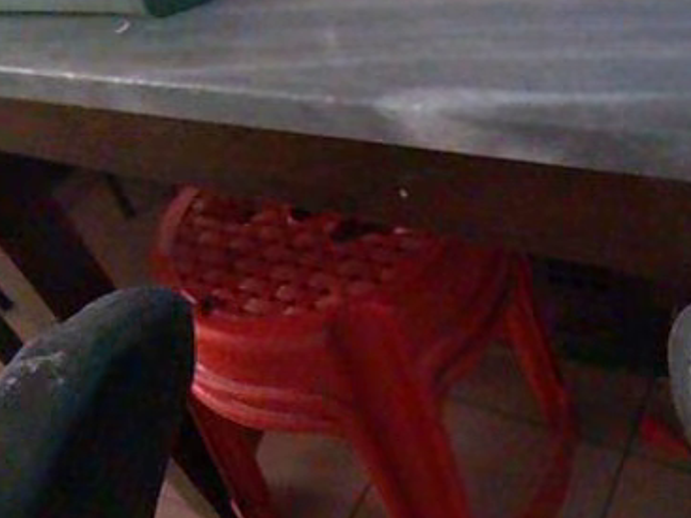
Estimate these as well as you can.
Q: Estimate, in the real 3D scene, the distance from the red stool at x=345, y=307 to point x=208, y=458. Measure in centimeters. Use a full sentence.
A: The distance of the red stool at x=345, y=307 from point x=208, y=458 is about 43.5 centimeters.
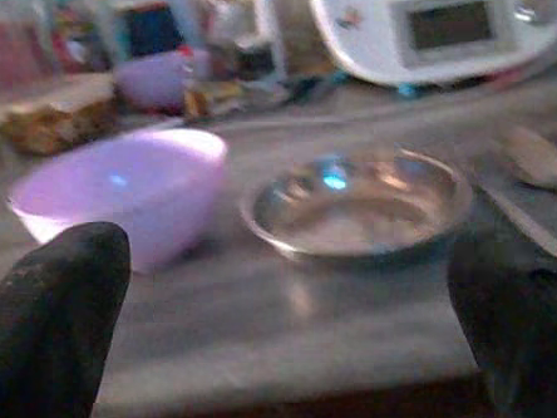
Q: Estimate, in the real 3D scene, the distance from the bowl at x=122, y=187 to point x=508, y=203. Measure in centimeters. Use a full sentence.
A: The distance of the bowl at x=122, y=187 from point x=508, y=203 is about 26.9 centimeters.
